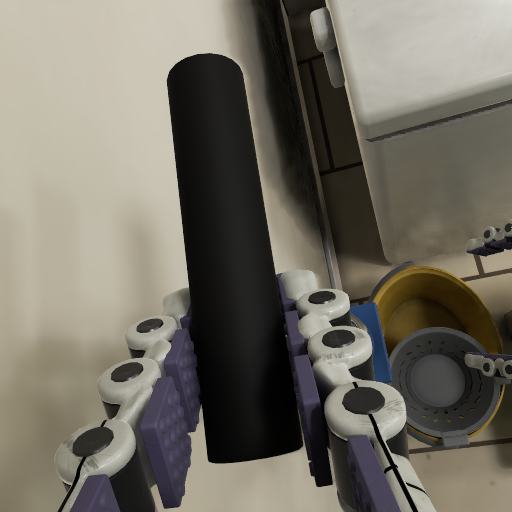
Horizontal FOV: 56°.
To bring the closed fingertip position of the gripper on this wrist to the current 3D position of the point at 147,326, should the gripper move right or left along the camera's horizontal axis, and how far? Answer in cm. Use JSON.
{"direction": "left", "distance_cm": 2.7}

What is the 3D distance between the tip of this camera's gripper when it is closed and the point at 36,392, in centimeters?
10.4

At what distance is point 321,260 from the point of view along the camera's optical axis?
3.908 ft

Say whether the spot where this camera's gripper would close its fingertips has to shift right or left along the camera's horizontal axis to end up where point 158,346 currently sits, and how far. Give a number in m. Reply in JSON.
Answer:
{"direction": "left", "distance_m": 0.022}

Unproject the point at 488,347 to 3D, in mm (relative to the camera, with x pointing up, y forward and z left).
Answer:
(-207, 1082, -526)

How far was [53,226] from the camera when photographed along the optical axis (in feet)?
0.756

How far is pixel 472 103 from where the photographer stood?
0.569 m

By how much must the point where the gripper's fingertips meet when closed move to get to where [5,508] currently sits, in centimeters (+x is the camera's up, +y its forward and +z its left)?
(-6.5, 2.3, 8.5)

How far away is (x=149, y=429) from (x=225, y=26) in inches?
28.52

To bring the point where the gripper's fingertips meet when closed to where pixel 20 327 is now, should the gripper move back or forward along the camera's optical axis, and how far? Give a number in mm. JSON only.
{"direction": "forward", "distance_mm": 48}

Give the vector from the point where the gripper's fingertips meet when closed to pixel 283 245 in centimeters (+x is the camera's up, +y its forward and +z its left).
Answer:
(4.1, 61.9, -4.8)

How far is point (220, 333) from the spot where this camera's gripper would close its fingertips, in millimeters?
22

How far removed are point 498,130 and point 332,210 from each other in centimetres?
81.2

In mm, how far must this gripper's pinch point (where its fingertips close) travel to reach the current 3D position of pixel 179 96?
77

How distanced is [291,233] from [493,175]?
350 millimetres

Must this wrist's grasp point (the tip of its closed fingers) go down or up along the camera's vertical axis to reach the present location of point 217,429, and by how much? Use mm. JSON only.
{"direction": "down", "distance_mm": 20}

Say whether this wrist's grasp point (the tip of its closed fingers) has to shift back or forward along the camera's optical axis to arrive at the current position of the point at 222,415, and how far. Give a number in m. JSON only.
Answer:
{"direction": "back", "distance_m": 0.026}

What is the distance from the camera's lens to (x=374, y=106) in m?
0.573

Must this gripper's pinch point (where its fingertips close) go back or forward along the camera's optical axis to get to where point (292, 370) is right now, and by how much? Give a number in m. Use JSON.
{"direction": "back", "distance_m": 0.025}

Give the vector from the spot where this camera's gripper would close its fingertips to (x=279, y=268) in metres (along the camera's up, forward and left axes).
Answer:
(0.006, 0.552, -0.038)
